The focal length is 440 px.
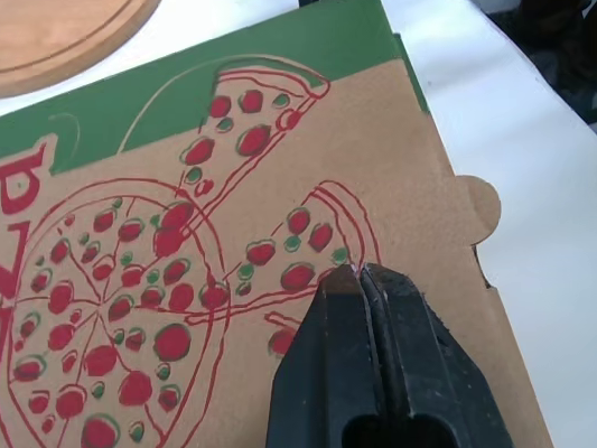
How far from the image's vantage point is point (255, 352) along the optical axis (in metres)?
0.106

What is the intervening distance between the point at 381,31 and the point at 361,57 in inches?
0.52

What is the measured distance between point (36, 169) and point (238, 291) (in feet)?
0.348

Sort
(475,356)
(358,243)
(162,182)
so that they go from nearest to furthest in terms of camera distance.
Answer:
(475,356) → (358,243) → (162,182)

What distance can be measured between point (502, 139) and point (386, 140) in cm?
6.5

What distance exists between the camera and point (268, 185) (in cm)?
13.0

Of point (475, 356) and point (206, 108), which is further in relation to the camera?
point (206, 108)

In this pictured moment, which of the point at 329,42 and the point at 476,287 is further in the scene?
the point at 329,42

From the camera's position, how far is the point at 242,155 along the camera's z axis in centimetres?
13.9

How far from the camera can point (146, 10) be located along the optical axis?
0.260m

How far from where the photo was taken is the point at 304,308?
0.108 meters

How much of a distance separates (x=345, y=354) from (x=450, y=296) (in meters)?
0.039

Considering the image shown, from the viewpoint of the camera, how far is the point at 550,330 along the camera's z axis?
4.77 inches

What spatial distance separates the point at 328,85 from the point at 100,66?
0.164 metres

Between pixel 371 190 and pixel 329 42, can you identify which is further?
pixel 329 42

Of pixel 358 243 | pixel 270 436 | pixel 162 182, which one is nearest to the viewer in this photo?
pixel 270 436

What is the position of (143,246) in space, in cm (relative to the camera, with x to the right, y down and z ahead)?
(-4.6, 0.7, 13.4)

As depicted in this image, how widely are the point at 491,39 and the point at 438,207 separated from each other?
0.126m

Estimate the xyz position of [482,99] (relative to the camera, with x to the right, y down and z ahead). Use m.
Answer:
(0.073, -0.050, 0.173)

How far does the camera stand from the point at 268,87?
0.151 m

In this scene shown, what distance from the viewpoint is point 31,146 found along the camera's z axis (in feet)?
0.587

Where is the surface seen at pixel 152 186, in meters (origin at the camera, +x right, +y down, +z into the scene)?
(-0.047, -0.012, 0.146)

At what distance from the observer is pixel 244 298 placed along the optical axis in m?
0.114
